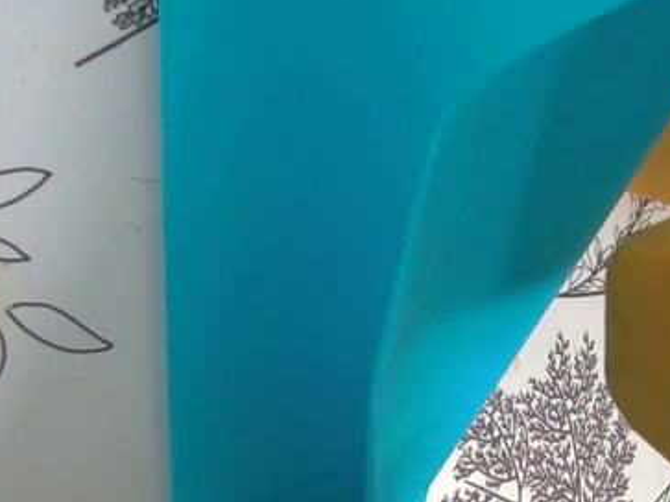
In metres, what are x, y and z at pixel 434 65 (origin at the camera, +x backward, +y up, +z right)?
(-0.095, 0.024, 0.013)

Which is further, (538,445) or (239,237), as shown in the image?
(538,445)

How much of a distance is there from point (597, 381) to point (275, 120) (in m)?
0.07

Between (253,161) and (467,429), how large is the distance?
0.05m

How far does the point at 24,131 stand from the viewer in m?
0.07

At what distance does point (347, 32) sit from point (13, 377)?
0.176ft

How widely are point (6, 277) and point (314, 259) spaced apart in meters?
0.03

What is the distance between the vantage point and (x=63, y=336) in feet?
0.24

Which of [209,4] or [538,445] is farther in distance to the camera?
[538,445]

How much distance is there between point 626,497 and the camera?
0.416ft

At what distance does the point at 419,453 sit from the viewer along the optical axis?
0.10 metres

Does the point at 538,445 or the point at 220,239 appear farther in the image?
the point at 538,445

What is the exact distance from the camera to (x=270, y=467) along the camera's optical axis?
85 millimetres

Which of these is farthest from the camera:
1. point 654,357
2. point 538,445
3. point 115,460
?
point 538,445

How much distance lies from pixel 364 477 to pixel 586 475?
0.163 feet

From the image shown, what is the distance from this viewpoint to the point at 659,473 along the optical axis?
13.3 centimetres

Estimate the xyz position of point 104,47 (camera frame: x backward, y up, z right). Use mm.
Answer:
(-76, 21, -23)

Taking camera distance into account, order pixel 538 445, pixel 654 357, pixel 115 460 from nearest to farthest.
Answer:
1. pixel 654 357
2. pixel 115 460
3. pixel 538 445

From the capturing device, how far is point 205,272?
0.08m

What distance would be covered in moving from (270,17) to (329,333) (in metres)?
0.04

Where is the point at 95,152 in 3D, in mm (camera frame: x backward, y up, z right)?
(-76, 10, -24)

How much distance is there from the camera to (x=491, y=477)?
10.7 cm

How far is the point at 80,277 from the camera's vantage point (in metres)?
0.07
